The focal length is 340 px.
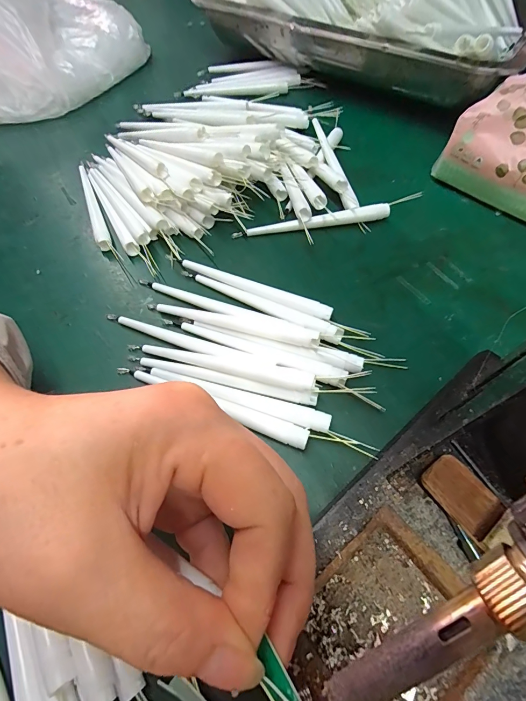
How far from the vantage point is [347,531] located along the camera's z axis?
0.537 ft

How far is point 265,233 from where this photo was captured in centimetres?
27.4

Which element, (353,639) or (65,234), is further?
(65,234)

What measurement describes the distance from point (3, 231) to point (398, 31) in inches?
14.81

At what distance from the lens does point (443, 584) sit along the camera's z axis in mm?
152

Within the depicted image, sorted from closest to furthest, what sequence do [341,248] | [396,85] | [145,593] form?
1. [145,593]
2. [341,248]
3. [396,85]

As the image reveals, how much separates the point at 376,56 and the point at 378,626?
438 millimetres

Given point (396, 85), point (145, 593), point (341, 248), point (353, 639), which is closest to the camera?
point (145, 593)

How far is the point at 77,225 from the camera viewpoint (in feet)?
0.94

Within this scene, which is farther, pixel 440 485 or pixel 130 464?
pixel 440 485

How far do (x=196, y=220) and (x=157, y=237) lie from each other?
35mm

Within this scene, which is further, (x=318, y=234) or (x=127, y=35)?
(x=127, y=35)

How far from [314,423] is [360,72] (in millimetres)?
359

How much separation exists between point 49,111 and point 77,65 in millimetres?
62

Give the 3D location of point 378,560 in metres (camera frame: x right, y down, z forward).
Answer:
(0.056, 0.101, 0.165)

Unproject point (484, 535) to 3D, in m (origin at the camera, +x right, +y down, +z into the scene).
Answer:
(0.099, 0.083, 0.153)

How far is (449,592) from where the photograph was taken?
15.0 cm

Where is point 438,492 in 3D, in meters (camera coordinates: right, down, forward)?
(0.084, 0.068, 0.163)

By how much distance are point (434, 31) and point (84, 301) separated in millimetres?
369

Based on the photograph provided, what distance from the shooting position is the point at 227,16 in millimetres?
366

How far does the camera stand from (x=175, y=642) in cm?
8.3

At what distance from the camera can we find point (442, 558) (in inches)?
6.18

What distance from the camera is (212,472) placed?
0.09m
